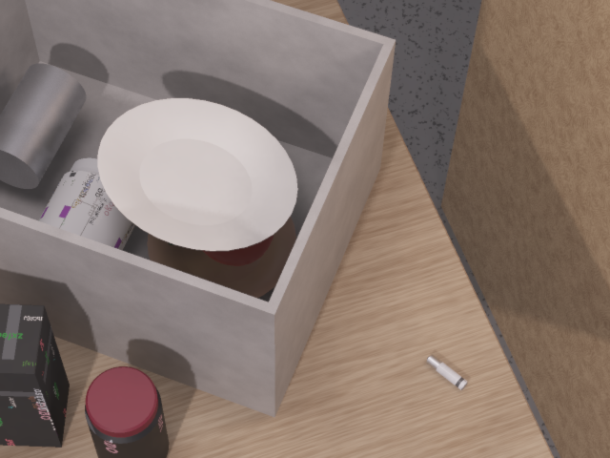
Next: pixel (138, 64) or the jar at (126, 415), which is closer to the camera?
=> The jar at (126, 415).
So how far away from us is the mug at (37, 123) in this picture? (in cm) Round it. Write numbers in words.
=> One hundred thirty-seven centimetres.
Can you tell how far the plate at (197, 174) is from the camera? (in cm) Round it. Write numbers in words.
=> One hundred thirty-one centimetres.
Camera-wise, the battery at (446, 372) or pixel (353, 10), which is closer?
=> The battery at (446, 372).
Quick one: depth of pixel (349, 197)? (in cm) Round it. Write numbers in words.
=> One hundred thirty-three centimetres.
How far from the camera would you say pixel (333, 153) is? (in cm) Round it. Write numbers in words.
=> One hundred forty-seven centimetres.
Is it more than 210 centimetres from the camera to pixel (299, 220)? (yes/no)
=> No.
